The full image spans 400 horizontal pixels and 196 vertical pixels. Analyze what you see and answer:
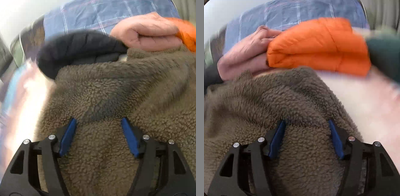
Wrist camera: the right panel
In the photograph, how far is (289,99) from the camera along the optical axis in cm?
10.0

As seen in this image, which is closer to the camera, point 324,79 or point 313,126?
point 313,126

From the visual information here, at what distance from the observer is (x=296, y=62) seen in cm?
17.3

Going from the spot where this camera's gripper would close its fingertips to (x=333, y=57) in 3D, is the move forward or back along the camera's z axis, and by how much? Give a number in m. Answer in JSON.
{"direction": "forward", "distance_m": 0.028}

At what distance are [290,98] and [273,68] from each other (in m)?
0.132

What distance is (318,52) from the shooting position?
154 millimetres

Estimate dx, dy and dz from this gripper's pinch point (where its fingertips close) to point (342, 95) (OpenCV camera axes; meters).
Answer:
(0.057, -0.042, 0.016)

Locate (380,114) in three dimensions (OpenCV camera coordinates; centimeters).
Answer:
(13.2, 2.8, 11.4)

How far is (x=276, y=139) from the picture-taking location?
7.5 cm

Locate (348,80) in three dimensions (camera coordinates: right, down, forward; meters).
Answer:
(0.091, -0.036, 0.166)

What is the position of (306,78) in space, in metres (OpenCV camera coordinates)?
(0.006, -0.023, 0.110)

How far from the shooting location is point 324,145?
79 millimetres

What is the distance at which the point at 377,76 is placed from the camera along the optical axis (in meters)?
0.170

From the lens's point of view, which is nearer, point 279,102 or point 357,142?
point 357,142

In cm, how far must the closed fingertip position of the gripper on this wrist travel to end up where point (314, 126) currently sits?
3.5

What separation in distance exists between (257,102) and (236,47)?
0.222 m

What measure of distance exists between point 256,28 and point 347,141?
3.198ft

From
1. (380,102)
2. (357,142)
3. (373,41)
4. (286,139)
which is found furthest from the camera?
(373,41)

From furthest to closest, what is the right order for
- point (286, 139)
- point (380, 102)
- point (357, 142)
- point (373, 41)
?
point (373, 41)
point (380, 102)
point (286, 139)
point (357, 142)

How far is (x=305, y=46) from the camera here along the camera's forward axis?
152mm

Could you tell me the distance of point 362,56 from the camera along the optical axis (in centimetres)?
13.9

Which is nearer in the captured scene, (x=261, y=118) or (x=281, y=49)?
(x=261, y=118)

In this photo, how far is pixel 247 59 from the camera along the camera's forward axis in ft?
0.649

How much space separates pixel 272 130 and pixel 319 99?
0.061 metres

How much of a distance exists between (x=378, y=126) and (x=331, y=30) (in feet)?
0.609

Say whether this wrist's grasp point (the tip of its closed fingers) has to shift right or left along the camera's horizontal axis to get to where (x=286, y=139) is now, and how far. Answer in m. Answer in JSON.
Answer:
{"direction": "left", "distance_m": 0.024}

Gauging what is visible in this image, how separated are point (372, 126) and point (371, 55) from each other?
0.657 ft
